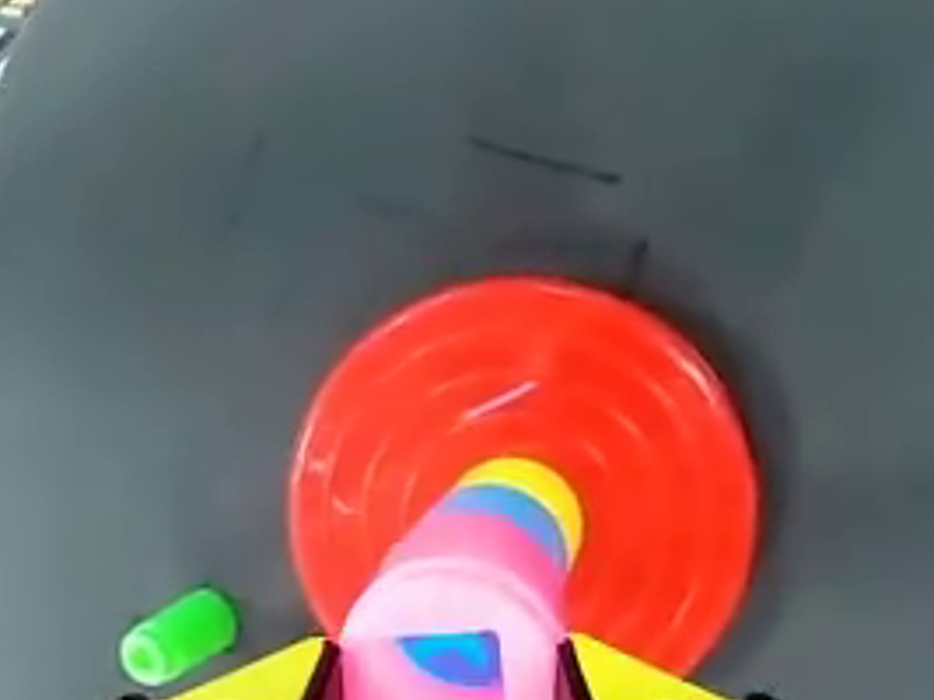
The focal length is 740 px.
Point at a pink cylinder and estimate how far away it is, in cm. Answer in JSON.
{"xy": [463, 575], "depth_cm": 11.1}
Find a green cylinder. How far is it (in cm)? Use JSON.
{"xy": [201, 628], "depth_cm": 27.4}
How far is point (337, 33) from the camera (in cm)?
28.2
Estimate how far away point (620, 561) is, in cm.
24.2
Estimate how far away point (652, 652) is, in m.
0.241
